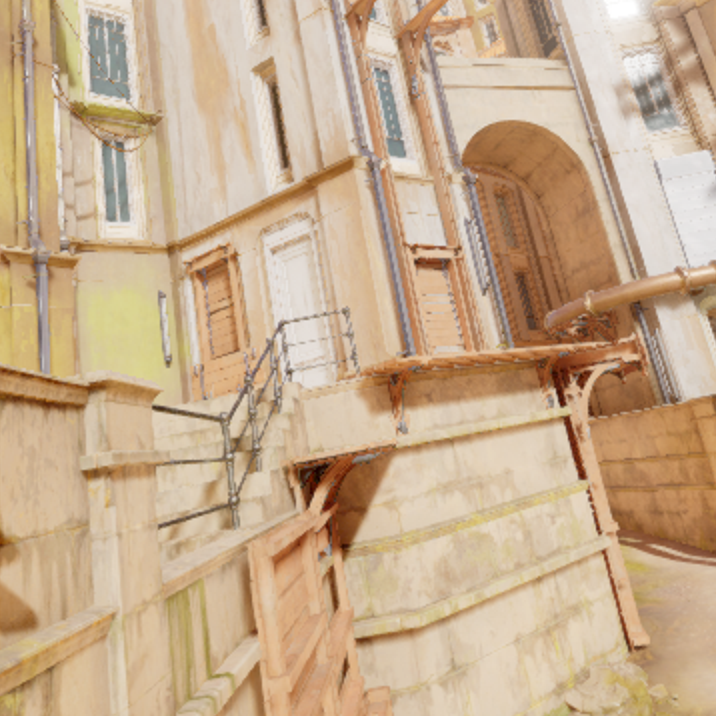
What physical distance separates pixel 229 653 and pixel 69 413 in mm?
2338

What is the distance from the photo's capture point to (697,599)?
12.2m

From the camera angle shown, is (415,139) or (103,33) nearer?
(415,139)

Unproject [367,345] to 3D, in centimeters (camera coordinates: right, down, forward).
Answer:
(20, -31, 1231)

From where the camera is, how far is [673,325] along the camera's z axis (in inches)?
621

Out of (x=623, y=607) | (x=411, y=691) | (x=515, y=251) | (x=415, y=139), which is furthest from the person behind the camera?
(x=515, y=251)

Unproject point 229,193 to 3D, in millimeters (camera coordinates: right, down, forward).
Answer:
(-3049, -3984, 15002)

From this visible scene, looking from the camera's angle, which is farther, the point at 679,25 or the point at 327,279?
the point at 679,25

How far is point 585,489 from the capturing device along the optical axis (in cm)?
1119

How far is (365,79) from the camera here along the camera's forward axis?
44.0 ft

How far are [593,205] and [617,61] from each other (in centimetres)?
443

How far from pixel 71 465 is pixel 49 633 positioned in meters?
0.69

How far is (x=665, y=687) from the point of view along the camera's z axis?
9948 mm

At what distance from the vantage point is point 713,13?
53.9ft

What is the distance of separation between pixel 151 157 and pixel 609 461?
1448 cm

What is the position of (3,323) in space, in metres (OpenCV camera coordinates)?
(-5.50, -0.62, 10.30)

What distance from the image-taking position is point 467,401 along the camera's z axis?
10250 mm

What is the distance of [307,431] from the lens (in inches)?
370

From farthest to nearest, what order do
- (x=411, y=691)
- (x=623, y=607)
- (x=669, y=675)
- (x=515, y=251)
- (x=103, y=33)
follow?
(x=515, y=251), (x=103, y=33), (x=623, y=607), (x=669, y=675), (x=411, y=691)

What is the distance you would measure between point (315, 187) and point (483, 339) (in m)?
4.80

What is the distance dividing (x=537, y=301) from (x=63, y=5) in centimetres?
2101

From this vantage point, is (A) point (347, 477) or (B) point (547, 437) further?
(B) point (547, 437)

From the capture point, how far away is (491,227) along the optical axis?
1070 inches
